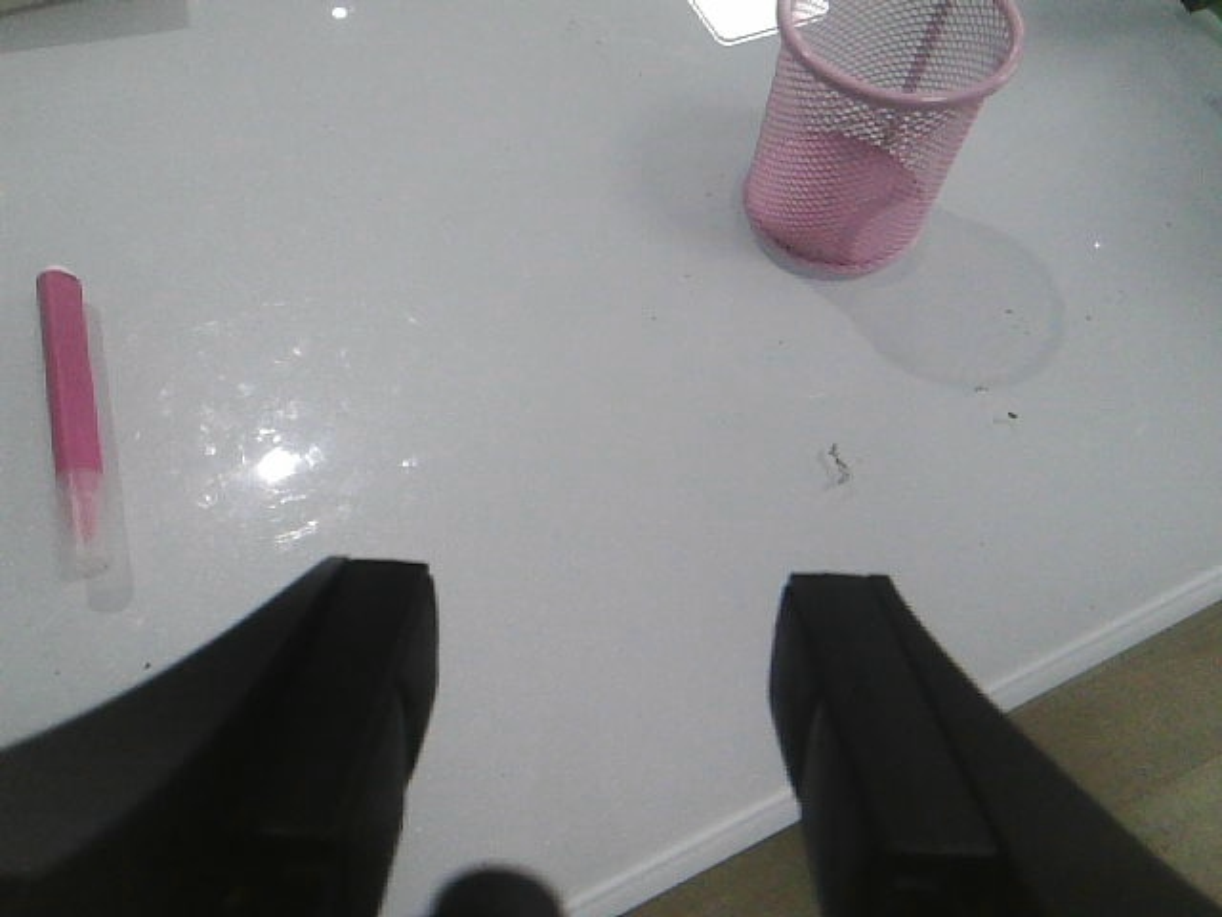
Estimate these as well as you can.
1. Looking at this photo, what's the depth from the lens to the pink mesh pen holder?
The camera is 0.326 m from the pink mesh pen holder.
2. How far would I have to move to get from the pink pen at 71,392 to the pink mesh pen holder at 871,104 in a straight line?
Roughly 0.308 m in a straight line.
